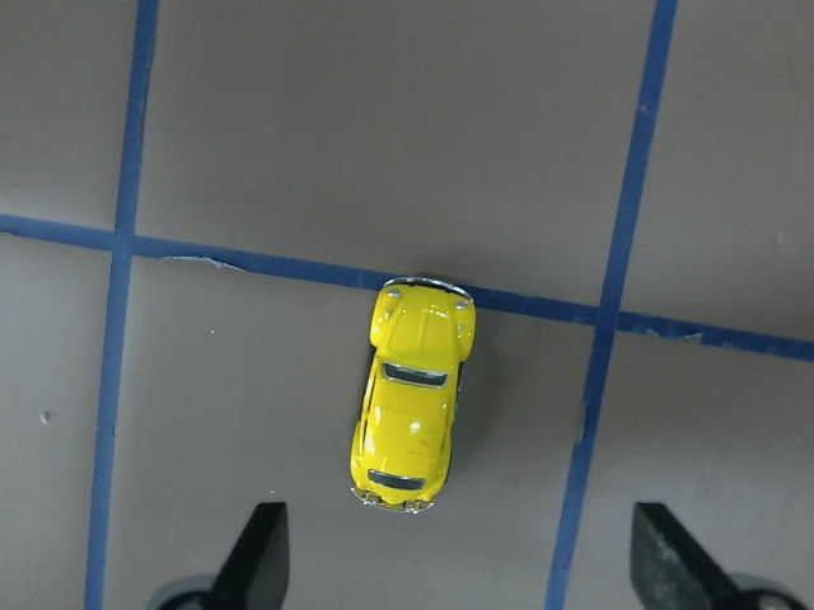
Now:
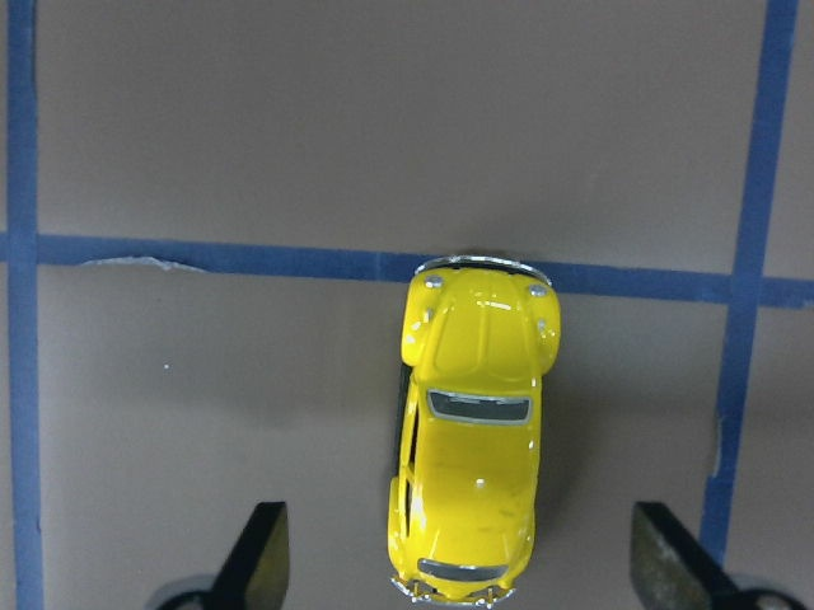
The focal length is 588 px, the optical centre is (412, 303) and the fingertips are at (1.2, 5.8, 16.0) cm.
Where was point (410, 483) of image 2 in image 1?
[367, 420]
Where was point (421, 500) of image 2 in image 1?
[372, 430]
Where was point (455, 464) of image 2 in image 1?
[396, 409]
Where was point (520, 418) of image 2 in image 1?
[441, 385]
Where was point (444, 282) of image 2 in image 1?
[400, 294]
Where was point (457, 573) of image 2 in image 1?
[392, 481]
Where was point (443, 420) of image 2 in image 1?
[391, 381]
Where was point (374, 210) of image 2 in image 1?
[361, 240]
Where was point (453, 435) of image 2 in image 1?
[396, 391]
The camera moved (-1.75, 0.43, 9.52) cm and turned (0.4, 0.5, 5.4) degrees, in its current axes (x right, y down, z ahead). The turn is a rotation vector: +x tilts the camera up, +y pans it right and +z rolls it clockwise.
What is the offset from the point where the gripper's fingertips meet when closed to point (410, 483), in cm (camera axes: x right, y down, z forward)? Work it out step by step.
Match in image 1: (367, 420)
Lens distortion: small
With the camera's turn undone = (367, 420) rotated by (-0.4, -0.5, -5.4) degrees = (373, 428)
Shift in y = 428 - 483 = -55 px
Pixels from centre = 428 - 303 = 125 px
Depth = (focal length * move down - pixels from centre * move ahead) / shift = (588 * 0.43 - 125 * 9.52) / (-55) = (252.84 - 1190) / (-55) = -937.16 / (-55) = 17.0 cm
Right of the camera = (x - centre x) * depth / focal length = (410 - 412) * 17.0 / 588 = -0.1 cm
Down from the camera = (y - centre y) * depth / focal length = (483 - 303) * 17.0 / 588 = 5.2 cm
Offset = (right, down, depth) - fingertips = (-0.1, 5.2, 17.0) - (1.2, 5.8, 16.0) = (-1.3, -0.6, 1.0) cm
Between the fingers? maybe
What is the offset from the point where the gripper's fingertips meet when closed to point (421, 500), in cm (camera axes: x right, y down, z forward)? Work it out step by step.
Match in image 1: (372, 430)
Lens distortion: small
With the camera's turn undone = (372, 430) rotated by (-0.4, -0.5, -5.4) degrees = (379, 438)
Shift in y = 438 - 500 = -62 px
Pixels from centre = 438 - 303 = 135 px
Depth = (focal length * move down - pixels from centre * move ahead) / shift = (588 * 0.43 - 135 * 9.52) / (-62) = (252.84 - 1285.2) / (-62) = -1032.36 / (-62) = 16.7 cm
Right of the camera = (x - centre x) * depth / focal length = (421 - 412) * 16.7 / 588 = 0.3 cm
Down from the camera = (y - centre y) * depth / focal length = (500 - 303) * 16.7 / 588 = 5.6 cm
Offset = (right, down, depth) - fingertips = (0.3, 5.6, 16.7) - (1.2, 5.8, 16.0) = (-0.9, -0.2, 0.7) cm
Between the fingers? maybe
